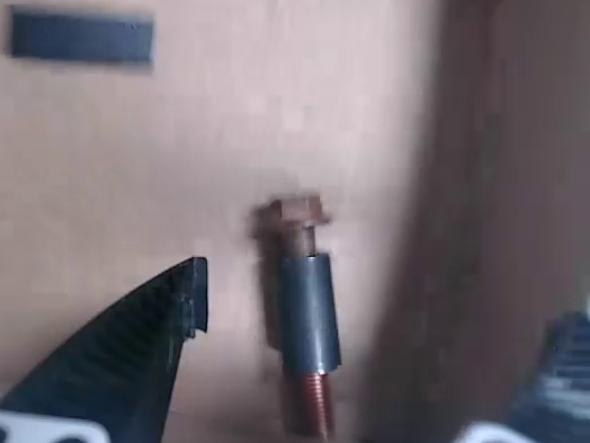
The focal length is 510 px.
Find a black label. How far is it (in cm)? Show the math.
Pixel: (79, 34)
Edge pixels: (6, 29), (153, 42)
Size in the image = sqrt((153 - 6)^2 + (42 - 29)^2) = 148 px
True size: about 5.0 cm
Distance from the camera = focal length * true size / size in the image = 510 * 5.0 / 148 = 17.2 cm
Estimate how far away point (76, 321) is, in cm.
17.2
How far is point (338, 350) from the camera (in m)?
0.161
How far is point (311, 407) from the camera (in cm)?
16.2
